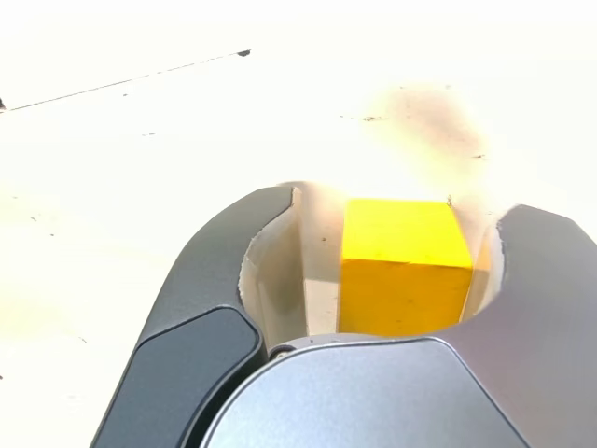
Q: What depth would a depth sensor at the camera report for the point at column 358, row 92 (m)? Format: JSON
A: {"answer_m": 0.125}
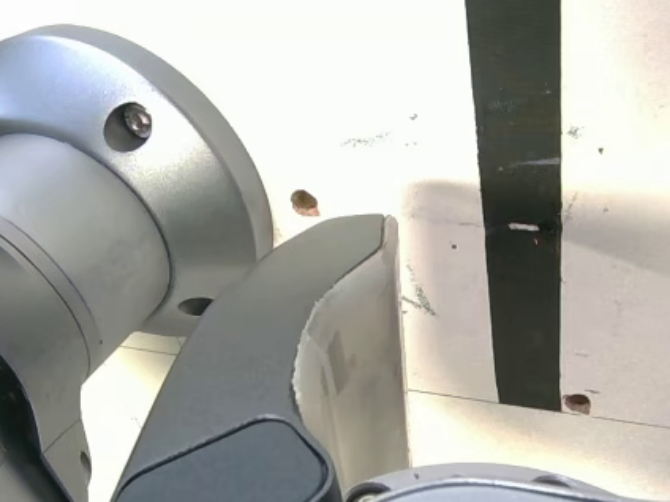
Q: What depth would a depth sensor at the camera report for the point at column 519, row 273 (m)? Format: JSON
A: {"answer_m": 0.166}
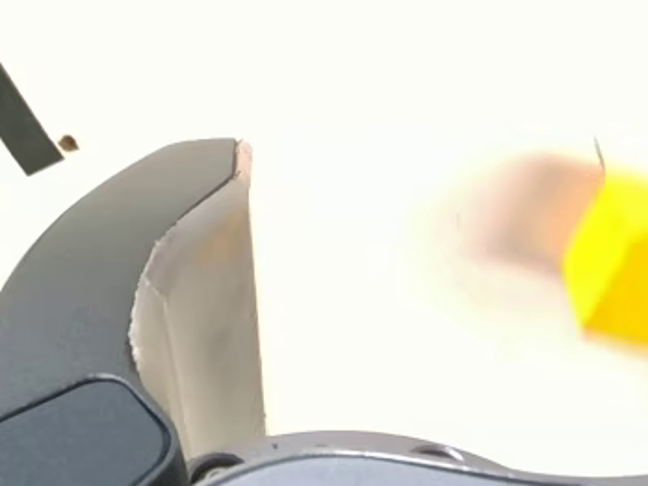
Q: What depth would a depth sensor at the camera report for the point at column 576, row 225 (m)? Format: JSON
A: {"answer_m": 0.267}
